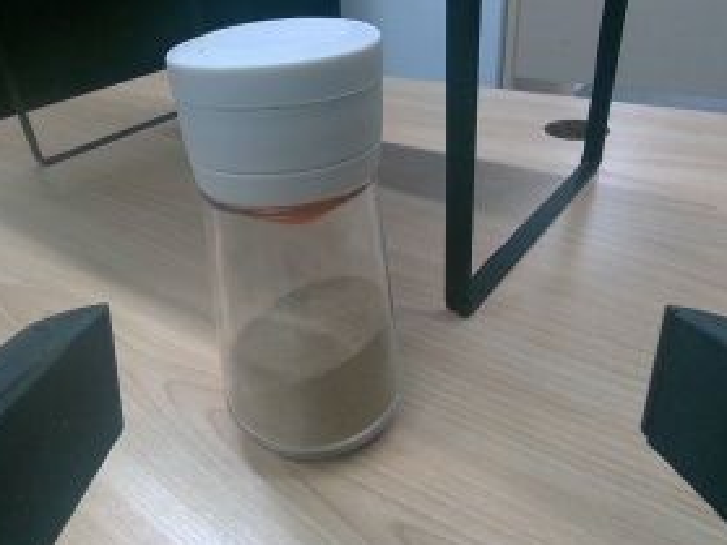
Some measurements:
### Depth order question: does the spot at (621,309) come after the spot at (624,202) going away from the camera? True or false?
false

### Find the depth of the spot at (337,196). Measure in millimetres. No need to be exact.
146 millimeters

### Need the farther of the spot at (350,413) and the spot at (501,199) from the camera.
the spot at (501,199)

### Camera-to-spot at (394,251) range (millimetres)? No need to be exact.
308 millimeters

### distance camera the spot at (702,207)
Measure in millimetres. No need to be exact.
339 millimeters

